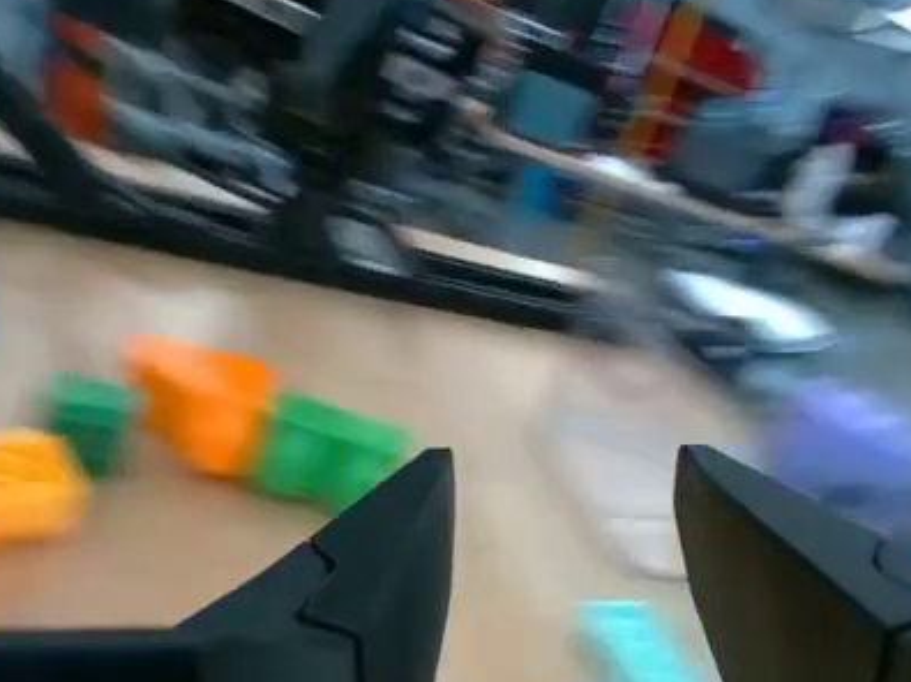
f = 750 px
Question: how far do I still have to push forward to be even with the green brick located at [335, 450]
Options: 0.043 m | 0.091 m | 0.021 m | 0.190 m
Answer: 0.190 m

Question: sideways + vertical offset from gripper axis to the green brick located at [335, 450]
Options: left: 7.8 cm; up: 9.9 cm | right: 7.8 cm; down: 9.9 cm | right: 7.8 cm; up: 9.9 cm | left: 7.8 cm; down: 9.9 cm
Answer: left: 7.8 cm; down: 9.9 cm

